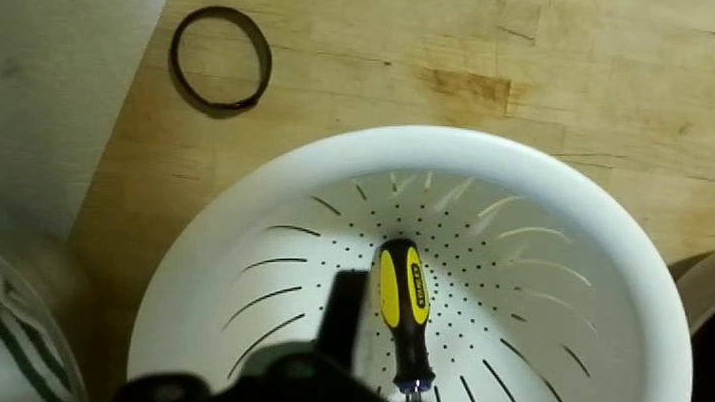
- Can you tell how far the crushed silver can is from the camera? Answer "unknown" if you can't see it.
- unknown
